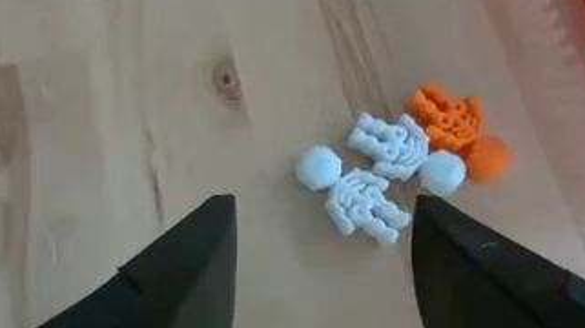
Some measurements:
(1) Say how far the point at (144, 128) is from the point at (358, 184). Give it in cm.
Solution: 6.5 cm
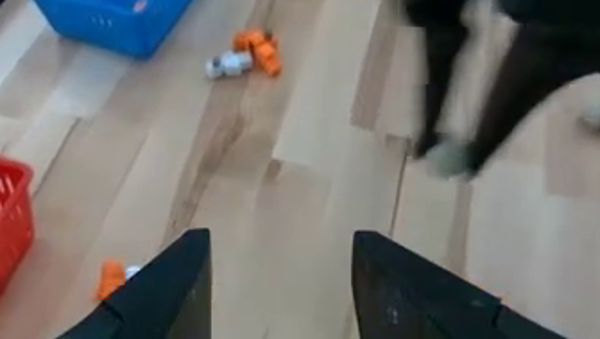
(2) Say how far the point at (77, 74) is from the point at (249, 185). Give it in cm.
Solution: 17.0 cm
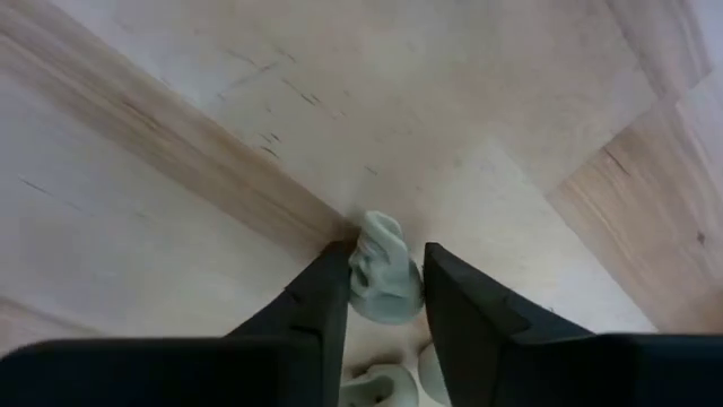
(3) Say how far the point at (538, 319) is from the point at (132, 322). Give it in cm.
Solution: 11.3 cm
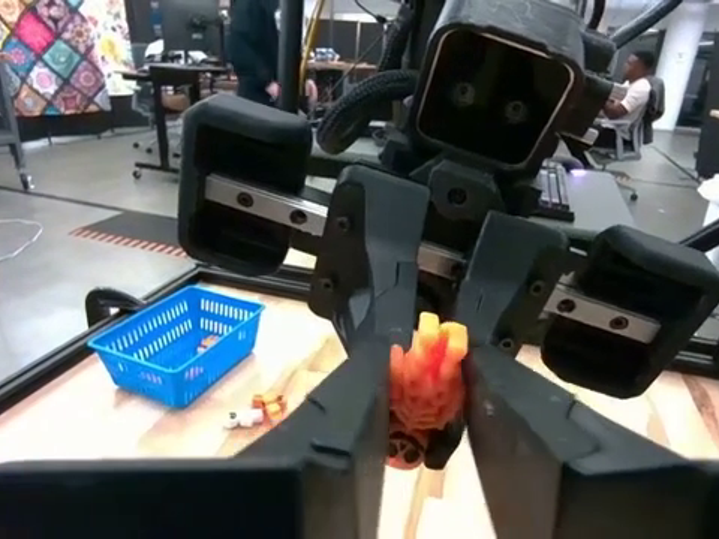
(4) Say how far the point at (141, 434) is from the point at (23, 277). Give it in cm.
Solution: 263.7 cm
